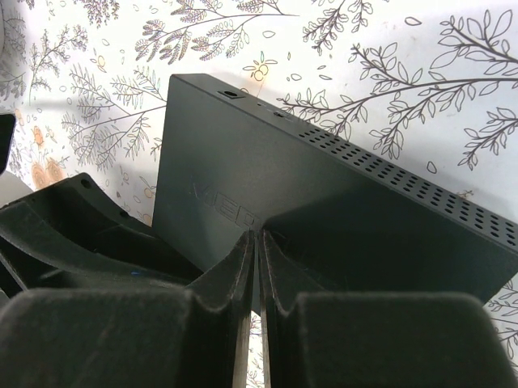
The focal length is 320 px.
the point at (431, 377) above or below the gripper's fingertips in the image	below
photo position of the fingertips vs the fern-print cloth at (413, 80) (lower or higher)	lower
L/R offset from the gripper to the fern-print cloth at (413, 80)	right by 59 mm
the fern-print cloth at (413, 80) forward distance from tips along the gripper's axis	29 mm
